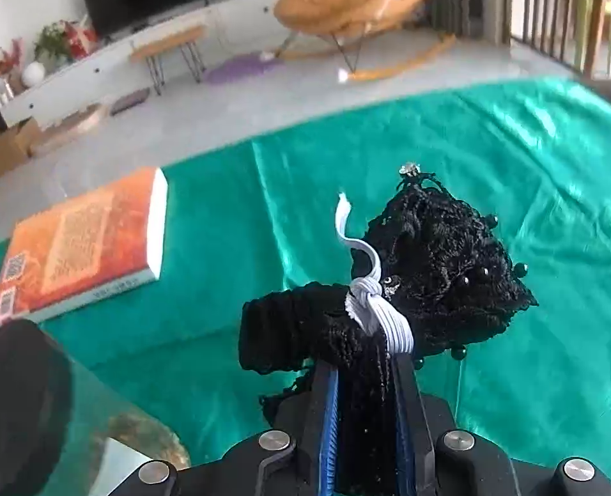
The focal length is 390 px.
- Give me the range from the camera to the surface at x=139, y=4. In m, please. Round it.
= 2.14
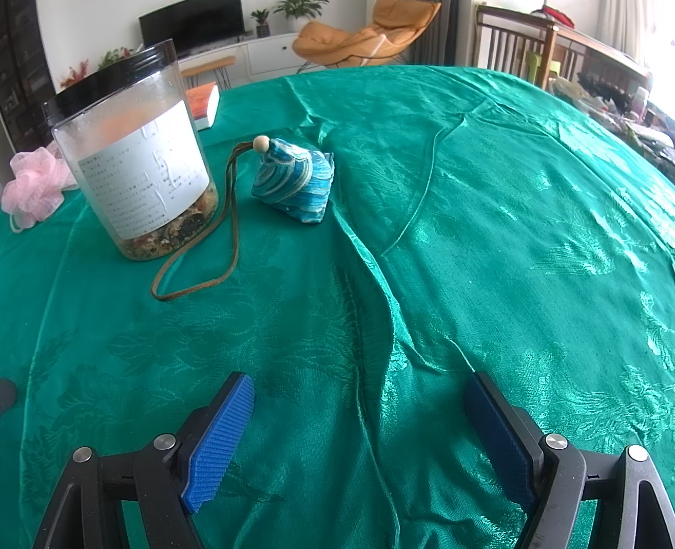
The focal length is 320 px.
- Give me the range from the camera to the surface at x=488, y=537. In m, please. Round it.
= 0.07
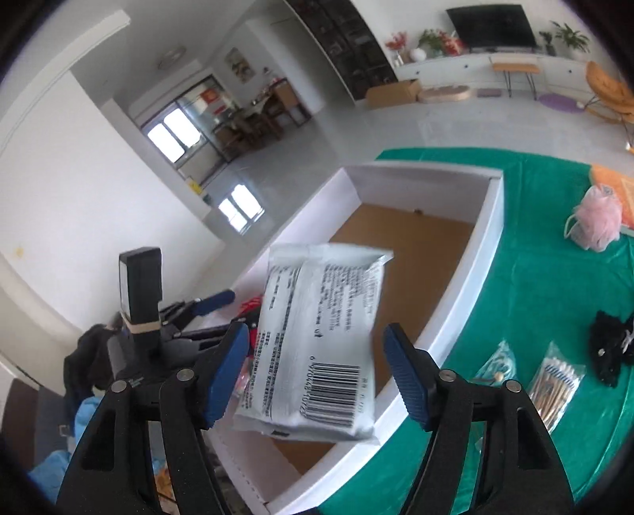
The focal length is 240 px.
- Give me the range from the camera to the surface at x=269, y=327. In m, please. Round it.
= 0.15
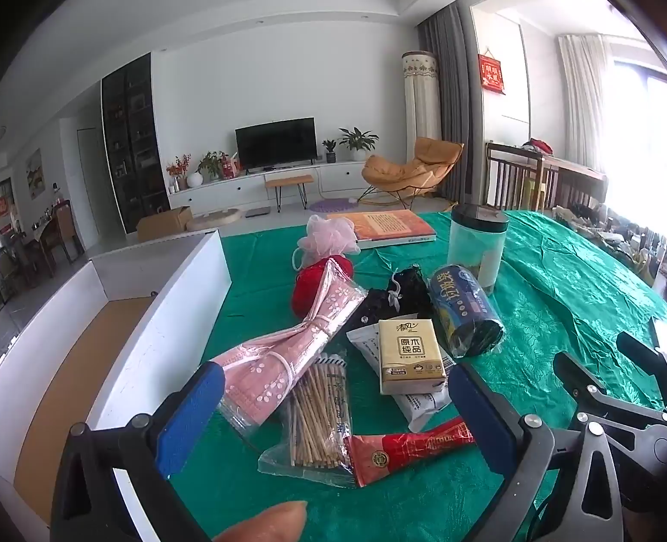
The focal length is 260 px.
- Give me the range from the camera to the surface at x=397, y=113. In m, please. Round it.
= 2.65
